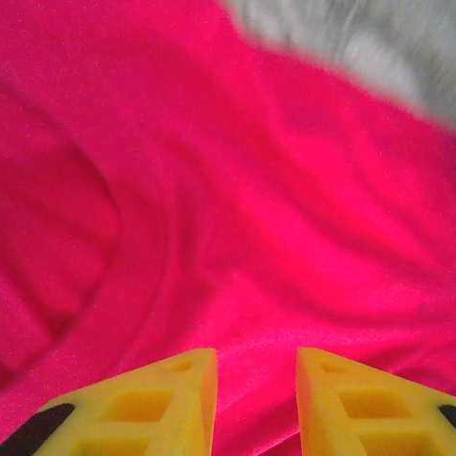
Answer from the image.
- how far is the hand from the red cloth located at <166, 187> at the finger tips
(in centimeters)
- About 11 cm
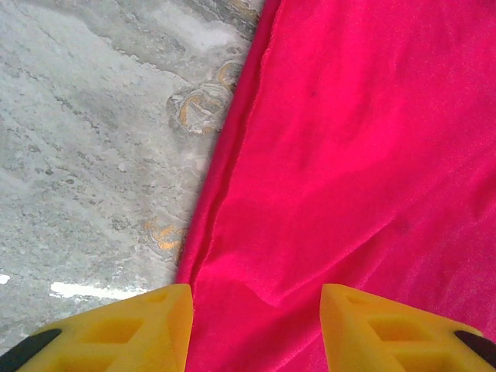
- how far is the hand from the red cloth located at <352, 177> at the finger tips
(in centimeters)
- About 12 cm
